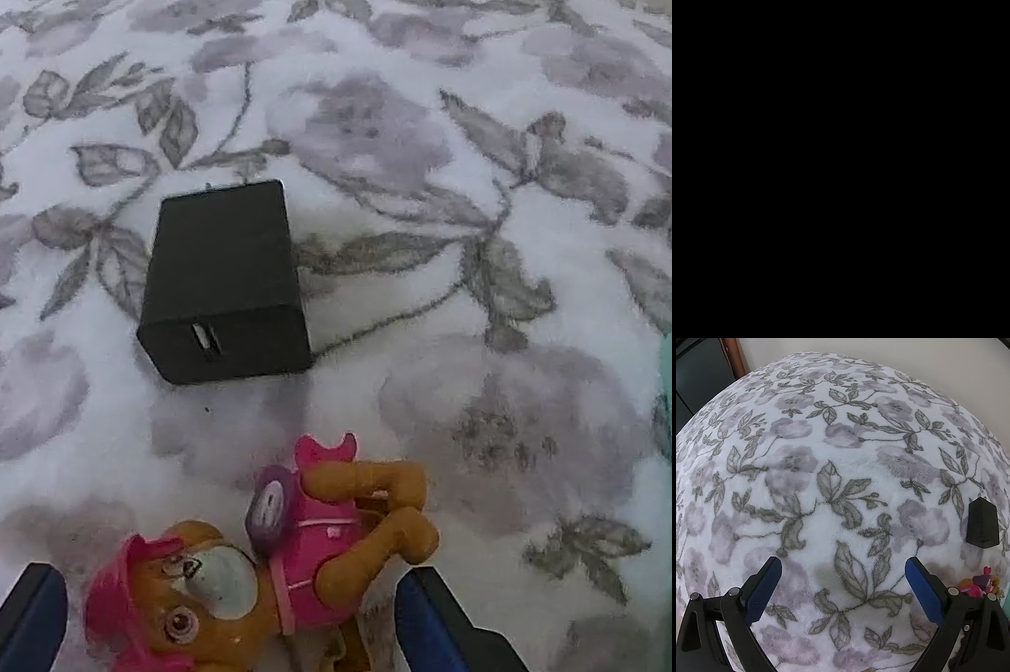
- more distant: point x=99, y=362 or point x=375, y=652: point x=99, y=362
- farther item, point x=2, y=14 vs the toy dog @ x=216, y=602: point x=2, y=14
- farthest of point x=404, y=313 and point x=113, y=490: point x=404, y=313
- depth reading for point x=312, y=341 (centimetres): 16.6
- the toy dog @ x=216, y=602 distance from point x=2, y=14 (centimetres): 42.7
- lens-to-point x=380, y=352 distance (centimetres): 16.3
